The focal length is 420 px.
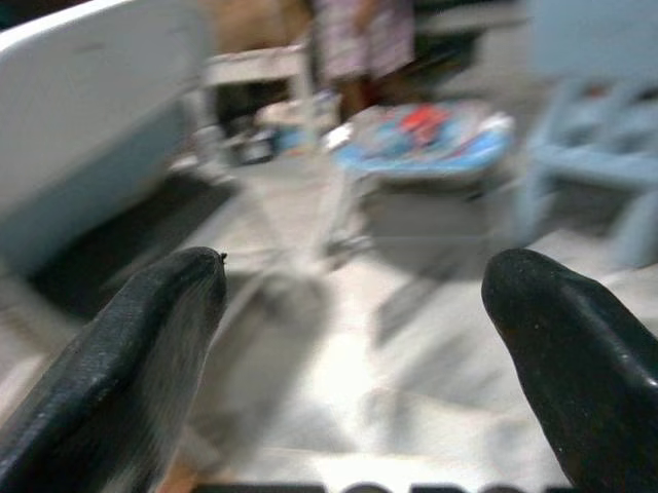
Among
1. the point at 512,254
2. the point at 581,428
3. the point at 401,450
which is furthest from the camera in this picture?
the point at 401,450

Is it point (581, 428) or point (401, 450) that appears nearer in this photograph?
point (581, 428)

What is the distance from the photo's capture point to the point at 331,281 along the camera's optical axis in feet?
3.710

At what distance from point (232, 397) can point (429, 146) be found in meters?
0.943

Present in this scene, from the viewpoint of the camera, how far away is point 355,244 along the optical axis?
4.013ft

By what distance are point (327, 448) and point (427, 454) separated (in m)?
0.190

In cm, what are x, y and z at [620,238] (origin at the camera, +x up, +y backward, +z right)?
(1.9, -95.2, 66.4)

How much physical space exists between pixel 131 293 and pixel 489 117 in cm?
111.1

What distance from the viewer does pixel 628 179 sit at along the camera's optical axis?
0.864 meters

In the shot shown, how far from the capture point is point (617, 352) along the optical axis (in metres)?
0.062

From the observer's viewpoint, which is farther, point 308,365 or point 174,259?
point 308,365

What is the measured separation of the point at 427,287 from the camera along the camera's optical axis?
3.528 ft

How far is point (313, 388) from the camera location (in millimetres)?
905

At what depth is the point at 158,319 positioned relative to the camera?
0.212 feet

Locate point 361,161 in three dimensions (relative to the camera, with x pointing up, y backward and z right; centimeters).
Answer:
(19.4, -95.5, 6.9)

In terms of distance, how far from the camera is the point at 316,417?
0.859 meters

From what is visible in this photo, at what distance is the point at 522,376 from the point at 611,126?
0.952 m

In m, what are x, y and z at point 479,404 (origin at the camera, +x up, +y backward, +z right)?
(-0.315, -0.835, 0.298)

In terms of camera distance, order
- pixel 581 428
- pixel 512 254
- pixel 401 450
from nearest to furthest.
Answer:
pixel 581 428 → pixel 512 254 → pixel 401 450

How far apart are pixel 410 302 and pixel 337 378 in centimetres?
26.9

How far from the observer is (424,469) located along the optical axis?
76.5 centimetres

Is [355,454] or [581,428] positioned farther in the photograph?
[355,454]

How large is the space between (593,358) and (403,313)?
0.974 meters
